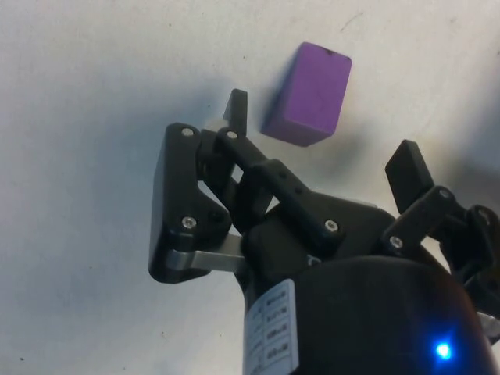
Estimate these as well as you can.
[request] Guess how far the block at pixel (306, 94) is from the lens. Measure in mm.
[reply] about 240 mm
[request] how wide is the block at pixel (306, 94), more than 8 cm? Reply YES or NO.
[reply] NO
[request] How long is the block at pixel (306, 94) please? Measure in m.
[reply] about 0.056 m
